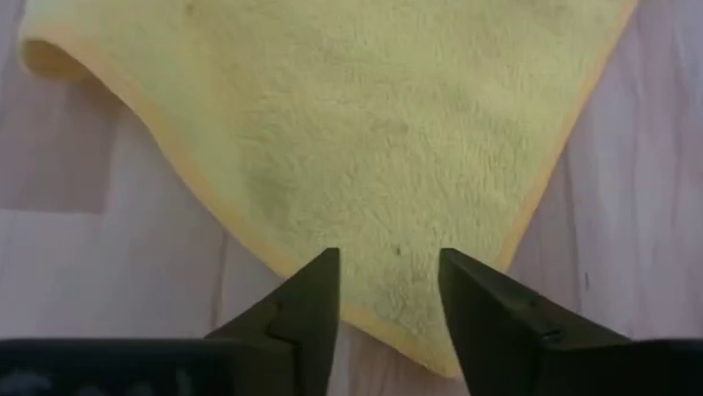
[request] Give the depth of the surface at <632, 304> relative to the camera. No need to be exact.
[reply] 126 millimetres
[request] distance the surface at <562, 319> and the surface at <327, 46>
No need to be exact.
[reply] 119 millimetres
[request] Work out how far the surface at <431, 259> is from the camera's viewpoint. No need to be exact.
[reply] 127 millimetres
